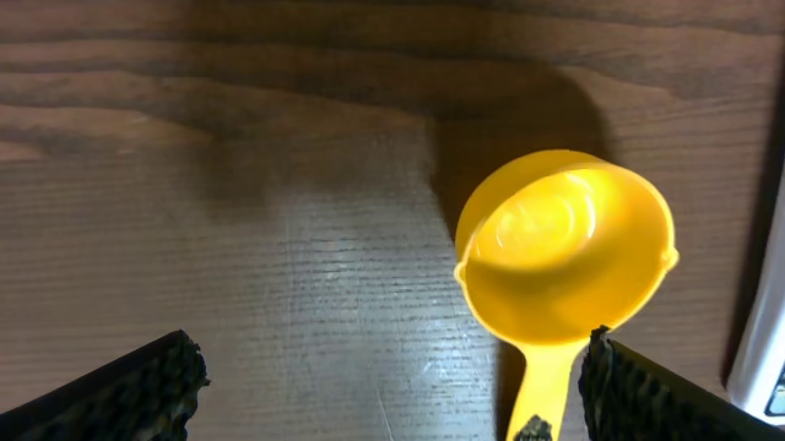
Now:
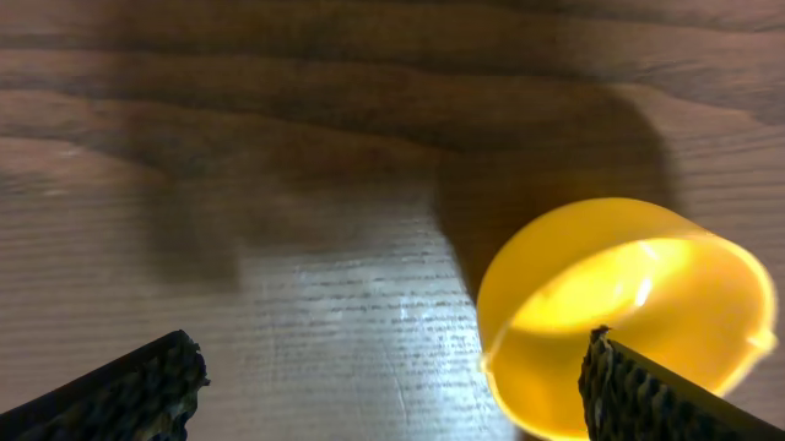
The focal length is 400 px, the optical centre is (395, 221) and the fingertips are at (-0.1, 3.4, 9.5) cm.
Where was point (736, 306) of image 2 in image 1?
[649, 231]
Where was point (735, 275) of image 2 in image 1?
[645, 203]
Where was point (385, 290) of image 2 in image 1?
[383, 234]
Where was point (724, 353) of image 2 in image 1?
[644, 270]
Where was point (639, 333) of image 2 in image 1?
[589, 263]
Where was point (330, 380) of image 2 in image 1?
[338, 312]
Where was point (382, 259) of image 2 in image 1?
[381, 207]
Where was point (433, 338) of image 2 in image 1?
[422, 275]
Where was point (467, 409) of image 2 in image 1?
[452, 339]
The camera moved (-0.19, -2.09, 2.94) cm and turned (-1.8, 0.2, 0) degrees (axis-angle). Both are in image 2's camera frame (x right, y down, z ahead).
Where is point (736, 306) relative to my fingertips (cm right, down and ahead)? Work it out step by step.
In image 1: (649, 231)
Lens distortion: small
Corrected for the turn = (649, 231) rotated by (1.8, -0.2, 0) degrees = (647, 218)
Parallax in x = 647 - 736 = -89 px
Pixels from centre = 647 - 395 = 252 px
Depth = (focal length · move right - pixels from centre · move ahead) / parallax = (400 · (-0.19) - 252 · 2.94) / (-89) = (-76 - 740.88) / (-89) = -816.88 / (-89) = 9.2 cm
Right of the camera = (x - centre x) · depth / focal length = (736 - 395) · 9.2 / 400 = 7.8 cm
Down from the camera = (y - centre y) · depth / focal length = (306 - 221) · 9.2 / 400 = 2.0 cm
Offset = (right, down, depth) - fingertips = (7.8, 2.0, 9.2) - (-0.1, 3.4, 9.5) = (7.9, -1.4, -0.3) cm
Between the fingers? no
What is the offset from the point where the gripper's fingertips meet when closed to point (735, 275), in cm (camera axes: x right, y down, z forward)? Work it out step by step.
In image 1: (645, 203)
Lens distortion: small
Corrected for the turn = (645, 203) rotated by (1.8, -0.2, 0) degrees = (644, 190)
Parallax in x = 644 - 735 = -91 px
Pixels from centre = 644 - 395 = 249 px
Depth = (focal length · move right - pixels from centre · move ahead) / parallax = (400 · (-0.19) - 249 · 2.94) / (-91) = (-76 - 732.06) / (-91) = -808.06 / (-91) = 8.9 cm
Right of the camera = (x - centre x) · depth / focal length = (735 - 395) · 8.9 / 400 = 7.6 cm
Down from the camera = (y - centre y) · depth / focal length = (275 - 221) · 8.9 / 400 = 1.2 cm
Offset = (right, down, depth) - fingertips = (7.6, 1.2, 8.9) - (-0.1, 3.4, 9.5) = (7.7, -2.2, -0.6) cm
Between the fingers? no
